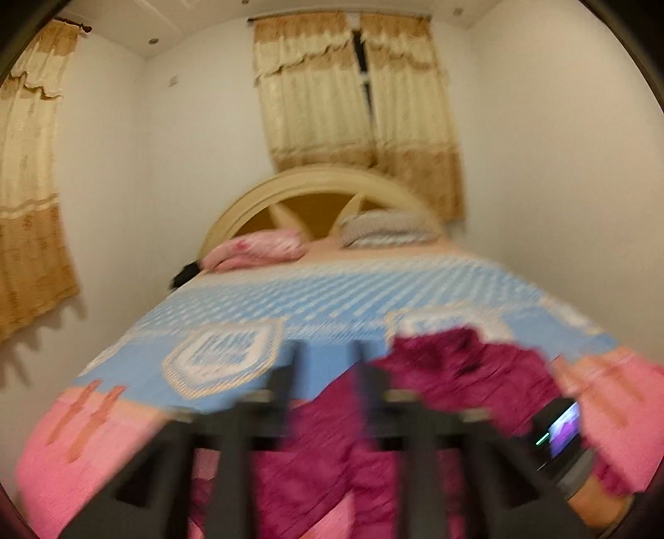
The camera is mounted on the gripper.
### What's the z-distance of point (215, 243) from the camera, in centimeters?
I'd say 181.0 centimetres.

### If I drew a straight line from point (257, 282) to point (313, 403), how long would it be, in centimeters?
78.0 centimetres

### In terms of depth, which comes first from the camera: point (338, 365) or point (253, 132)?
Point (338, 365) is nearer the lens.

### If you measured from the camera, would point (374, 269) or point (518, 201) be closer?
That's point (374, 269).

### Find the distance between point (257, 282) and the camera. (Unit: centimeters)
The depth is 108.9 centimetres.

